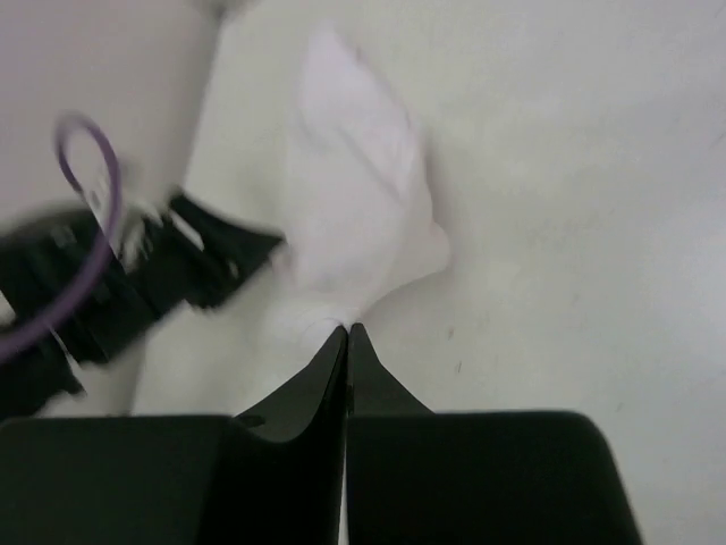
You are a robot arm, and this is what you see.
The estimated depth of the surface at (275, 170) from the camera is 542 millimeters.
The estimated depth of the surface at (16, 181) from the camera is 615 millimeters.
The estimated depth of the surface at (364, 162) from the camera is 449 millimeters.
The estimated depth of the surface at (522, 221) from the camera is 321 millimeters.
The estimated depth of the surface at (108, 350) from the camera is 335 millimeters.
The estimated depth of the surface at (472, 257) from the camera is 342 millimeters.
